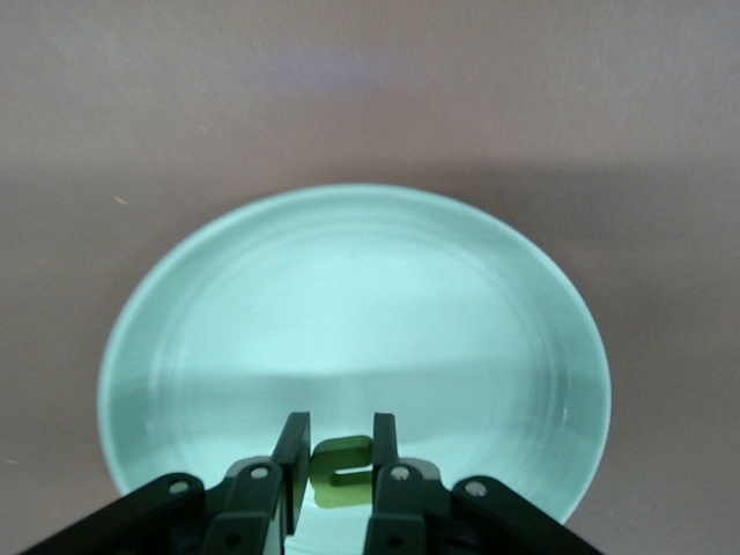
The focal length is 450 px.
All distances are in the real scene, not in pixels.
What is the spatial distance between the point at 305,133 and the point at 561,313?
0.117 meters

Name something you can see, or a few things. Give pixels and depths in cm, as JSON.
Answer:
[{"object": "green plate", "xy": [346, 312], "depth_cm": 18.1}]

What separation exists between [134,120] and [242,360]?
0.100 meters

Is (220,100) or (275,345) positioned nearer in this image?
(220,100)

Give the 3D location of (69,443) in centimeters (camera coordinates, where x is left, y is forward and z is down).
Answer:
(14.1, 20.6, 7.6)

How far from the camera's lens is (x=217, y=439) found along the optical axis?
197mm

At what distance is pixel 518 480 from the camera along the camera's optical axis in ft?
0.660

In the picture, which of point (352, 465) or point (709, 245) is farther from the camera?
point (709, 245)

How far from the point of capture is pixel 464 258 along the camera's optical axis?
0.553ft

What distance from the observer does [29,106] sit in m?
0.160

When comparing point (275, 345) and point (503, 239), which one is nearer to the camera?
point (503, 239)

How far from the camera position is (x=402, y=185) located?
0.173 meters

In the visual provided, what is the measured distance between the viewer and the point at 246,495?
0.109 meters

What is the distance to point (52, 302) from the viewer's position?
7.25 inches

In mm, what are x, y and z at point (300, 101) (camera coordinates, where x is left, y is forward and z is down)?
(26, 162, -65)

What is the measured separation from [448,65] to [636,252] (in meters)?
0.107

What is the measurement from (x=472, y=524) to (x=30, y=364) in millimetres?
195

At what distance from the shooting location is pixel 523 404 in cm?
19.3
